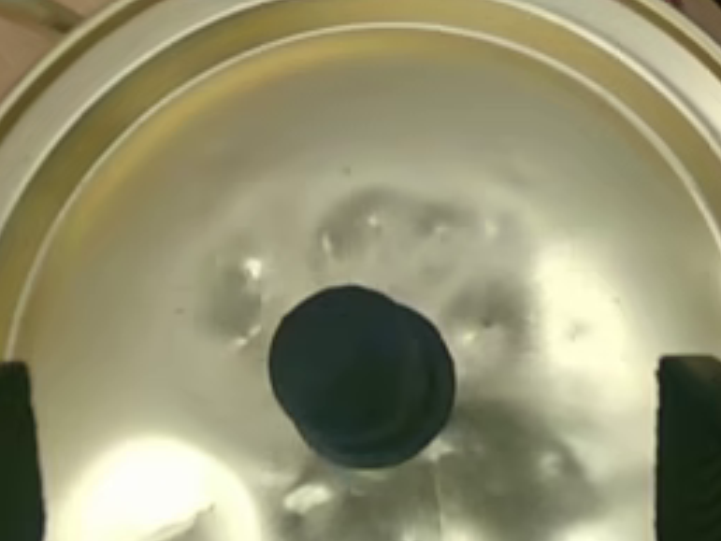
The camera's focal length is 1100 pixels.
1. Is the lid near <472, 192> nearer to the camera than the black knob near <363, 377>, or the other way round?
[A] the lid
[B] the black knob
B
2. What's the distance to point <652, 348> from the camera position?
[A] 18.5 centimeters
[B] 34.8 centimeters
A
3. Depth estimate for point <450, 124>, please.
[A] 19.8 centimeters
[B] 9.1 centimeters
A
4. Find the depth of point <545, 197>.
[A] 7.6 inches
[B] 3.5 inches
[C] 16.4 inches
A
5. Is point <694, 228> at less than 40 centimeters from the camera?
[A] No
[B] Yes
B
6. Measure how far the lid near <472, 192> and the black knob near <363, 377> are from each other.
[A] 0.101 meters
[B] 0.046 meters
B
